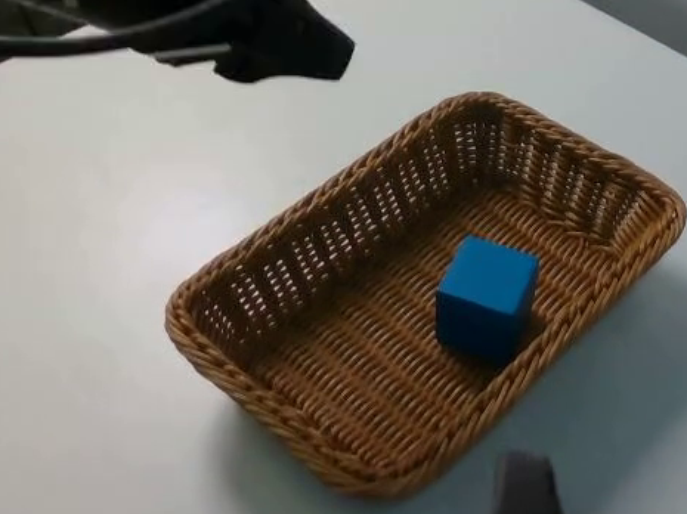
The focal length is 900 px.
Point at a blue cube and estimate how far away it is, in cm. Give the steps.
Position in the image: (488, 285)
Edge pixels: (466, 353), (505, 247)
Apparent size = √((505 − 466)² + (353 − 247)²) = 113 px
Real size ≈ 7.1 cm
Distance = focal length × real size / apparent size = 900 × 7.1 / 113 = 56.5 cm
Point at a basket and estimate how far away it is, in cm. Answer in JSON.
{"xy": [308, 322], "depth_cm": 58.8}
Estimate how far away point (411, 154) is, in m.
0.630
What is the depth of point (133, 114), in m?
0.745
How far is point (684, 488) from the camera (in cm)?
51.9
